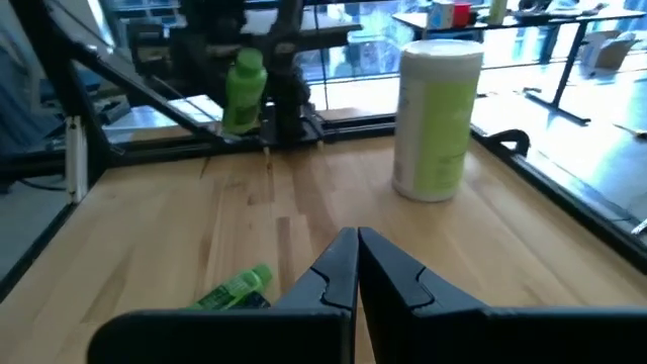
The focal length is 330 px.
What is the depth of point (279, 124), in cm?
63.8
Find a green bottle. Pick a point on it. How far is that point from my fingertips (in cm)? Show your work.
Where the fingertips would meet: at (361, 236), depth ≈ 10.9 cm
Green bottle: at (248, 74), depth ≈ 33.4 cm
Ahead = object depth − fingertip depth = 33.4 − 10.9 = 22.5 cm
Right of the fingertips ≈ -9.5 cm
Down from the fingertips ≈ -12.8 cm
Total distance = √(ahead² + right² + down²) = √(22.5² + (-9.5)² + (-12.8)²) = 27.6 cm
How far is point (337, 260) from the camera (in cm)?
7.7
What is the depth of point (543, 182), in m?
0.50
